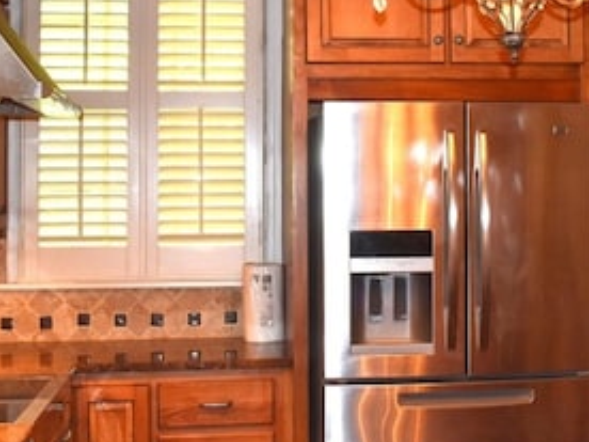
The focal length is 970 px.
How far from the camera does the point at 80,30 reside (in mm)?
3535

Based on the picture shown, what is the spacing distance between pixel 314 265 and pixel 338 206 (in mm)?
270

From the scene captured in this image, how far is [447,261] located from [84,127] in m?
1.41

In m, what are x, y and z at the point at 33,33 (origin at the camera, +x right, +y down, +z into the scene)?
(-0.93, -0.68, 3.53)

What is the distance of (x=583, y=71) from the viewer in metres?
3.24

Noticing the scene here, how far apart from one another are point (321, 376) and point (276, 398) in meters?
0.18

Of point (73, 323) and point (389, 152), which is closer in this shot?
point (389, 152)

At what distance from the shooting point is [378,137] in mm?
3005

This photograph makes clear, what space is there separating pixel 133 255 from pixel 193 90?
631mm

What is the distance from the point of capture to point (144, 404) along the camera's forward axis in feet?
10.4

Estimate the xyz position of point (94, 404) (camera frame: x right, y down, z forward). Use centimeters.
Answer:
(-61, 57, 315)

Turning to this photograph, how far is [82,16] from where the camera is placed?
3529 millimetres

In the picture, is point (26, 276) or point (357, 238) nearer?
point (357, 238)

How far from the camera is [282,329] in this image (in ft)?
11.6

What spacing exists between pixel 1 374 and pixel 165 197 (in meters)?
0.85

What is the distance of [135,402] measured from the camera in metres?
3.16

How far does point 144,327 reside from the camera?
145 inches

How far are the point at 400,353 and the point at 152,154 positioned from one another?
3.88 ft

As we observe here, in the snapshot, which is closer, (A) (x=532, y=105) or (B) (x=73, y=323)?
(A) (x=532, y=105)

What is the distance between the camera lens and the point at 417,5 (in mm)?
3129

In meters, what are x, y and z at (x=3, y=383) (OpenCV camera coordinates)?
(-0.83, 0.46, 2.93)
